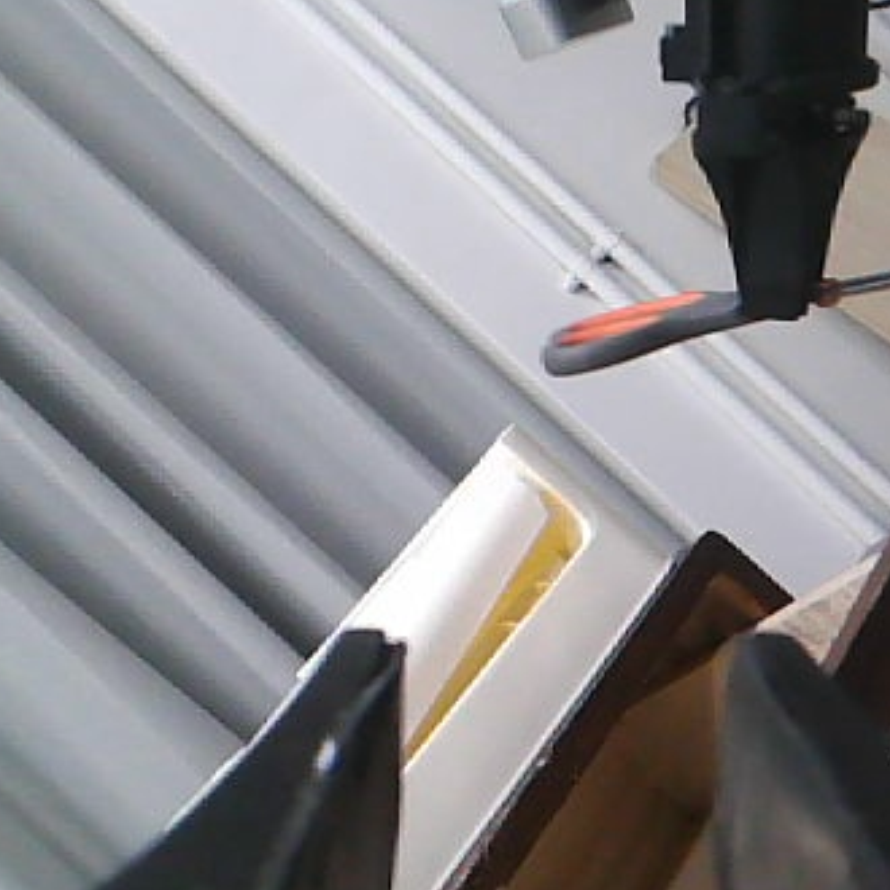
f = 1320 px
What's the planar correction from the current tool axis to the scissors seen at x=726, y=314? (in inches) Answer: right 2.6 and down 3.4
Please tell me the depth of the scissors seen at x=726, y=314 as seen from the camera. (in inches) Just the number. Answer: 18.9
